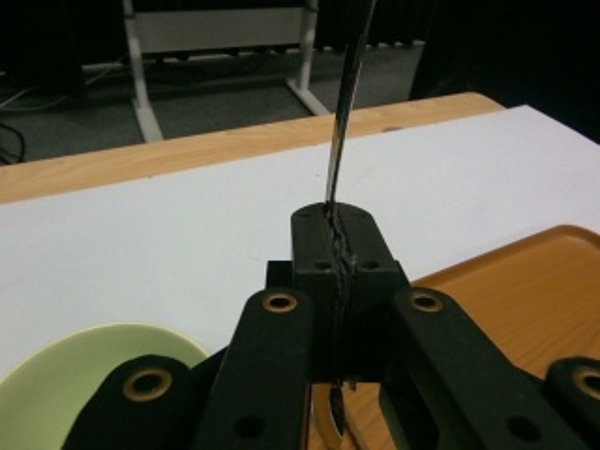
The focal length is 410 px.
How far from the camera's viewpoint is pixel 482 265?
1.225ft

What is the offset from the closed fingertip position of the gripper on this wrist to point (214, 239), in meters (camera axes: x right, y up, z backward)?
(-0.085, -0.006, -0.252)

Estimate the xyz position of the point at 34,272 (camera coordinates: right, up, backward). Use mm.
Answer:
(-211, -38, -315)

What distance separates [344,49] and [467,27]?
47.63 inches

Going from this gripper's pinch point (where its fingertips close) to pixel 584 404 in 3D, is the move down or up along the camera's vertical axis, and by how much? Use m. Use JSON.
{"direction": "down", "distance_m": 0.017}

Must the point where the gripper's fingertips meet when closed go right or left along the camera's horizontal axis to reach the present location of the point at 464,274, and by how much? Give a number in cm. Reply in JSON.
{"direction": "right", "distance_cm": 13.7}

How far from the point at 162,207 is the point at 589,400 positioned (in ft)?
1.237

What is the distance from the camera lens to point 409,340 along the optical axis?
66 mm

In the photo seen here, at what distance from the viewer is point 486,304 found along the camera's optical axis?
1.118ft

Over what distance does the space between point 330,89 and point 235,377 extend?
2.055m

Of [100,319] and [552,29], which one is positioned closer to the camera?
[100,319]

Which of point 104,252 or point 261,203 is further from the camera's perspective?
point 261,203

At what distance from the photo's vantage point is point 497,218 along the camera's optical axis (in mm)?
436

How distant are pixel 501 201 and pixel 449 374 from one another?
0.457m

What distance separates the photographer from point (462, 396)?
52 mm

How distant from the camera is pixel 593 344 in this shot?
0.325m

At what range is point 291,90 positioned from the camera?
1926 mm

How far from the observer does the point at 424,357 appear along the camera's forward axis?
0.199 feet

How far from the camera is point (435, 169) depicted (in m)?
0.494

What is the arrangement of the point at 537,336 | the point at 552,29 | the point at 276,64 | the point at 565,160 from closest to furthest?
1. the point at 537,336
2. the point at 565,160
3. the point at 552,29
4. the point at 276,64

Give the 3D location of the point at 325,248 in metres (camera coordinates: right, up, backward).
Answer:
(0.005, -0.005, -0.089)

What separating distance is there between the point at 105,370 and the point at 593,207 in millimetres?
525

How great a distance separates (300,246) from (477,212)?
1.306 ft

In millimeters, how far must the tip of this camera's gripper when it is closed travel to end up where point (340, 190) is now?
333

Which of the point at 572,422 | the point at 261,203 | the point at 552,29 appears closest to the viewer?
the point at 572,422

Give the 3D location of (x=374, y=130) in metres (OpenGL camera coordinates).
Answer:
(0.105, 0.136, -0.584)

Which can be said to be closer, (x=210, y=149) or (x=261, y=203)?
(x=261, y=203)
